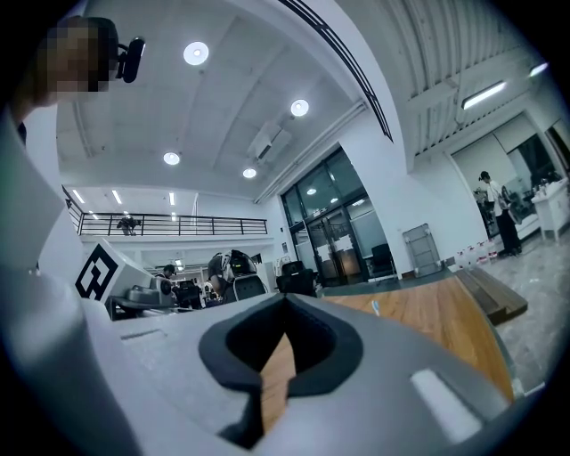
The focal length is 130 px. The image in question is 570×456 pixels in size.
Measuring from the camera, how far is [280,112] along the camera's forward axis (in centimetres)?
387.6

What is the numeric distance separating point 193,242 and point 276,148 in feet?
14.923

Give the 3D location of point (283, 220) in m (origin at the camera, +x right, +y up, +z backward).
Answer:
(-0.145, 0.306, -5.960)

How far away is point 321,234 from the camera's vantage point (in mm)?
4854

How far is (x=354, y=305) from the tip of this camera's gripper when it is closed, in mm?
880

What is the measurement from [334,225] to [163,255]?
6.578 m

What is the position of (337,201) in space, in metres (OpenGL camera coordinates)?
(1.707, 0.871, -4.366)

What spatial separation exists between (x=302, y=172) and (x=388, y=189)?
3231 millimetres

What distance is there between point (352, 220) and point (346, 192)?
3.068ft

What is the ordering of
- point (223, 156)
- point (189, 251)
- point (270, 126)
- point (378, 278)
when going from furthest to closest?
point (223, 156) → point (189, 251) → point (270, 126) → point (378, 278)

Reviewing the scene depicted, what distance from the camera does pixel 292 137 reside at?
4906 millimetres

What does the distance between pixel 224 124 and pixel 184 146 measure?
1889 mm

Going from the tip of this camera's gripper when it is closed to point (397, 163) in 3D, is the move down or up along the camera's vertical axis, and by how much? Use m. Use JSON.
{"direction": "up", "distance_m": 1.709}

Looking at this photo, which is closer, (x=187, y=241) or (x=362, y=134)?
(x=362, y=134)

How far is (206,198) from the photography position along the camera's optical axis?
17.690 ft

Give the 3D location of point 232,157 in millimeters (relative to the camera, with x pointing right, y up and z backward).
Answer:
(-2400, 3068, -5245)

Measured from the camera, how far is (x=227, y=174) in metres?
6.036

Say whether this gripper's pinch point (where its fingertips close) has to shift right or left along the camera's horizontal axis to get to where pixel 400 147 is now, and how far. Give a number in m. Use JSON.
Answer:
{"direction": "right", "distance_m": 2.164}

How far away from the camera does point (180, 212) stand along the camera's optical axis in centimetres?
684.5

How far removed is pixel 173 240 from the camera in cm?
378.6

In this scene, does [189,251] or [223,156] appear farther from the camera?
[223,156]

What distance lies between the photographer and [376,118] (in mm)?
2915

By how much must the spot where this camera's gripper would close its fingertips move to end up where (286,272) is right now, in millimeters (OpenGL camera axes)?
(-1, -552, -1651)

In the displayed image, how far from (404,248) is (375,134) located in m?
3.273

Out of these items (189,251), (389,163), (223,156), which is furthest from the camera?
(223,156)

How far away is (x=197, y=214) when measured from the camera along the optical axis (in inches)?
191.91
